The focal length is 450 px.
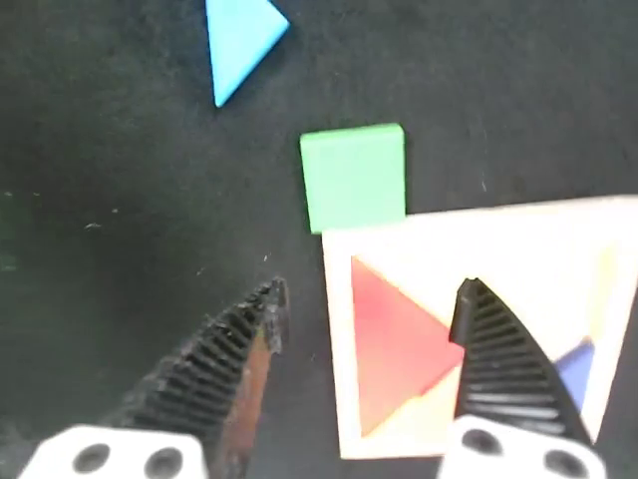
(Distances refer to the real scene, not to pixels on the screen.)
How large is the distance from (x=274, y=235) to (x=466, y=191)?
0.080 meters

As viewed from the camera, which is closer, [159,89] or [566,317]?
[159,89]

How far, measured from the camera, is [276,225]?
18.7 cm

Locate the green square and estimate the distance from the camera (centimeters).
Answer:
(353, 177), 16.8 centimeters

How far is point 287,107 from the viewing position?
0.561ft

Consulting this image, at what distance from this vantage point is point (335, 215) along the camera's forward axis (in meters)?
0.175

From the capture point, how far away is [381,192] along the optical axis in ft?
0.561

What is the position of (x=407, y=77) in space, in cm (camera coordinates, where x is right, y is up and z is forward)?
(3.4, 5.7, 16.6)

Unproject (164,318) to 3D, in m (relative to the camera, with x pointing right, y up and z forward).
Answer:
(-0.067, -0.039, 0.204)

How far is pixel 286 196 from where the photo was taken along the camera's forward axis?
18.3 cm

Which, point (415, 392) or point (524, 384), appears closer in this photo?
point (524, 384)

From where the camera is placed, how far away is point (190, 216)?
0.185 m

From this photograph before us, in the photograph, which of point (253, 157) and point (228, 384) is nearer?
point (228, 384)

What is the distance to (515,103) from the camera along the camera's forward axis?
0.553ft

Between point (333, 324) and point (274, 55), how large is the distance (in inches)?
4.53

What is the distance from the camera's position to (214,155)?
0.177 meters

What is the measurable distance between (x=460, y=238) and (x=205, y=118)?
11.3cm

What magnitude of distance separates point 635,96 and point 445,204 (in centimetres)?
7.8
